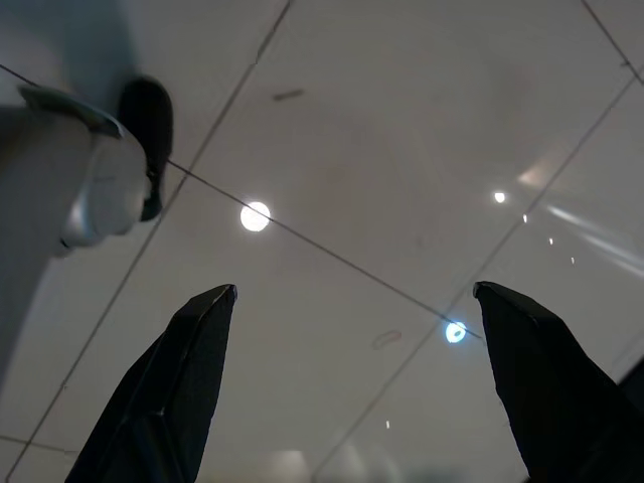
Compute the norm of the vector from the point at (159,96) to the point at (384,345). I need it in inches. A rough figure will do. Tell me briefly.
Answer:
It's about 24 in.
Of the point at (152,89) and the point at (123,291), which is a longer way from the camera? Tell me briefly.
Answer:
The point at (123,291) sits farther back.
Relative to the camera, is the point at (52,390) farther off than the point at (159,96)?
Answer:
yep
